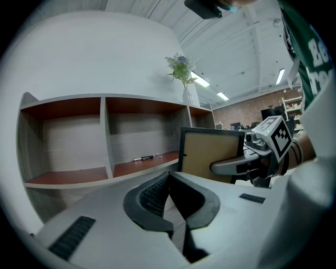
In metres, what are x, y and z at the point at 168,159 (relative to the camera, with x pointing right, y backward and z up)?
(-0.001, -0.297, -0.100)

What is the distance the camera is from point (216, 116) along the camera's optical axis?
6183mm

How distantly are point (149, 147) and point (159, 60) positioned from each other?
657mm

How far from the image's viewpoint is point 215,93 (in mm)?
3979

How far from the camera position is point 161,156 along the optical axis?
0.35m

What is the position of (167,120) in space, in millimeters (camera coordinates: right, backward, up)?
(-8, -463, 83)

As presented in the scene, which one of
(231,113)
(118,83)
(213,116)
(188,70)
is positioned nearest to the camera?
(118,83)

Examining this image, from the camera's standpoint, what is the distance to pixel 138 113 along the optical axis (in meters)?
0.36

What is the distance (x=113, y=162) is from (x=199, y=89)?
14.149ft

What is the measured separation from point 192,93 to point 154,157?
63.7 centimetres

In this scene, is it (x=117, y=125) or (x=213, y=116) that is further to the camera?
(x=213, y=116)

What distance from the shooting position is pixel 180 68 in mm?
362

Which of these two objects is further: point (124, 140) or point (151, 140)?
point (151, 140)

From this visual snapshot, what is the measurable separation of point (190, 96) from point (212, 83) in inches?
151.12

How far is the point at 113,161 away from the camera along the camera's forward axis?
26.5cm

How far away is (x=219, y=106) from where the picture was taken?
561.4cm

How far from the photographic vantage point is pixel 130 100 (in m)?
0.24
